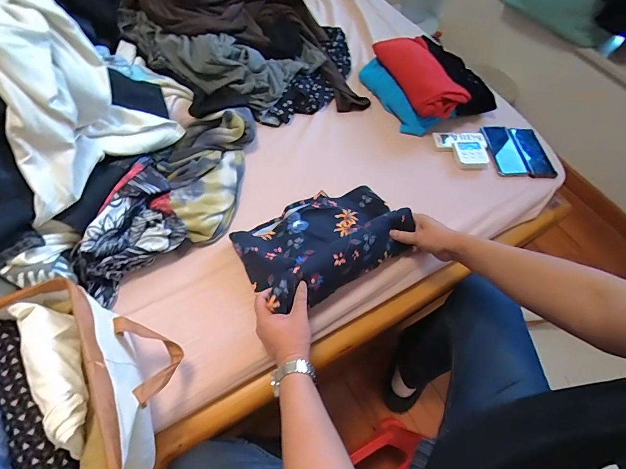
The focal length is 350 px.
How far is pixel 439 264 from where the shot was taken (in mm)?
715

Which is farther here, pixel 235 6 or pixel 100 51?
pixel 235 6

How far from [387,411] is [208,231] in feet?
2.52

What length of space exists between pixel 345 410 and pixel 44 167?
964mm

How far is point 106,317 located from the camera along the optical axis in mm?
508

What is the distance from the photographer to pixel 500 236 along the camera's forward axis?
0.82 meters

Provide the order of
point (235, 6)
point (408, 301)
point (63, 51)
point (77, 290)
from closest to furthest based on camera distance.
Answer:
point (77, 290), point (63, 51), point (408, 301), point (235, 6)

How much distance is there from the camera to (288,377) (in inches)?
19.23

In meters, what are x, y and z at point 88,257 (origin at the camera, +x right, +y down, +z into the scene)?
(-0.385, 0.039, 0.593)

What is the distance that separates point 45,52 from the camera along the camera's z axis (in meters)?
0.53

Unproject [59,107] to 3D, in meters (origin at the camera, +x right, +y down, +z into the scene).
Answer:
(-0.387, -0.194, 0.531)

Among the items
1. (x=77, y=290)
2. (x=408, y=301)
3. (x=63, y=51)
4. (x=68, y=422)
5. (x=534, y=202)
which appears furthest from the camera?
(x=534, y=202)

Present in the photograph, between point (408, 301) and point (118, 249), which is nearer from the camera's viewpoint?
point (118, 249)

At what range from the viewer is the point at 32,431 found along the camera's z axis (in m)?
0.44

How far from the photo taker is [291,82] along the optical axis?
910mm

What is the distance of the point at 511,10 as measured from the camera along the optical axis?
1.46m

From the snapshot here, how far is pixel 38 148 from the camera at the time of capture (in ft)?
1.73

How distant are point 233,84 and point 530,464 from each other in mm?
868

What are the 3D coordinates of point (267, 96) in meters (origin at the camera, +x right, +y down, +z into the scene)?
(-0.111, -0.340, 0.854)

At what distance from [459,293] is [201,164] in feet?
2.04

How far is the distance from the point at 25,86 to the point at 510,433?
0.75 m

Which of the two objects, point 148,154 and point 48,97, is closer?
point 48,97

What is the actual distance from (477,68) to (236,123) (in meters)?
1.46
